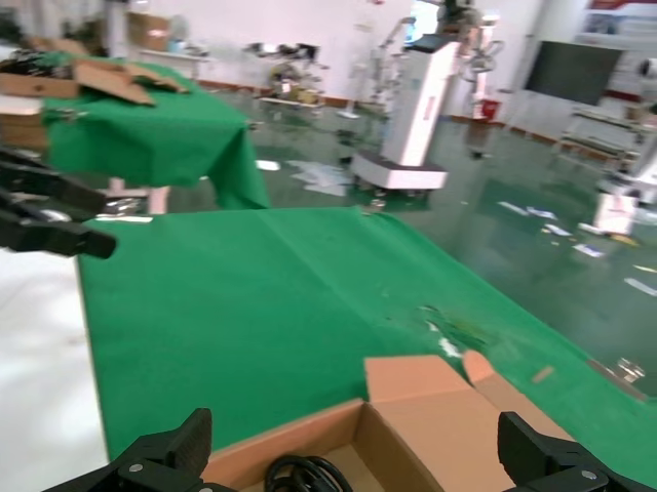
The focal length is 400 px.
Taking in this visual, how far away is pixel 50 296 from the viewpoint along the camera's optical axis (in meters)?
0.440

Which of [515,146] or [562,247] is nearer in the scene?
[562,247]

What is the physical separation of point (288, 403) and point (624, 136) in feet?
19.853

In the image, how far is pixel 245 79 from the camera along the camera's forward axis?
4.840 metres

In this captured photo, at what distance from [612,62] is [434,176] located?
144.41 inches

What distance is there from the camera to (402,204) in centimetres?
310.2

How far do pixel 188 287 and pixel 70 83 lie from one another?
0.959 metres

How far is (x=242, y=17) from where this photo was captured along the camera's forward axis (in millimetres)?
4478

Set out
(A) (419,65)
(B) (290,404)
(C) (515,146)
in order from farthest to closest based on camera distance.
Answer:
(C) (515,146) → (A) (419,65) → (B) (290,404)

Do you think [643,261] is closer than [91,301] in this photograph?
No

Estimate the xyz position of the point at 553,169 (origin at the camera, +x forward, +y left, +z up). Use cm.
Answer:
(491.6, -274.8, 97.6)

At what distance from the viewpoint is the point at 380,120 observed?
5363mm

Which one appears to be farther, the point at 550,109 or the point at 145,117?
the point at 550,109

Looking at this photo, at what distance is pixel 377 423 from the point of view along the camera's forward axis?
33.4cm

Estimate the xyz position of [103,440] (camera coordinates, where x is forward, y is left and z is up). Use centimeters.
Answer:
(31.2, 17.9, -15.1)

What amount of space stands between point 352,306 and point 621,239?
12.202 feet

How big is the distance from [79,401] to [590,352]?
2198 mm

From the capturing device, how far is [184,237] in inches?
24.10

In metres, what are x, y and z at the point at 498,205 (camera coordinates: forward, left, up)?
(3.550, -1.484, 0.383)

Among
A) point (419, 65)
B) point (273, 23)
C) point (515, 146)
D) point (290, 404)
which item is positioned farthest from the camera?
point (515, 146)

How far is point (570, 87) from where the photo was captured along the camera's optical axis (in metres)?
5.267

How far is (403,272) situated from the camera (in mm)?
666

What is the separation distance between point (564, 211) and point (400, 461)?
403.3 cm
